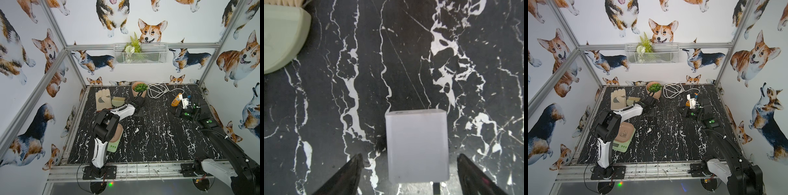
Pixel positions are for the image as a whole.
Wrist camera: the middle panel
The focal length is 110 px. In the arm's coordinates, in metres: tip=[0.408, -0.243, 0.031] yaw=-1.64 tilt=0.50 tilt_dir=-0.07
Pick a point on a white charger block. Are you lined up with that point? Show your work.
White charger block: at (417, 146)
Where the gripper would land: (410, 159)
Gap right in the image ≈ 0.005 m
Gap up in the image ≈ 0.014 m
Image right, in the arm's axes = (cos(yaw), sin(yaw)) = (cos(-1.64), sin(-1.64)) = (-0.069, -0.998)
Image up, in the arm's axes = (-sin(yaw), cos(yaw)) = (0.998, -0.069)
Move = gap right · image right + gap up · image up = 0.005 · (-0.069, -0.998) + 0.014 · (0.998, -0.069) = (0.014, -0.006) m
Goal = tip + move = (0.408, -0.243) + (0.014, -0.006) = (0.422, -0.249) m
Distance to move = √(0.014² + (-0.006)²) = 0.015 m
Lined up (within 0.02 m)? 0.015 < 0.02, so yes
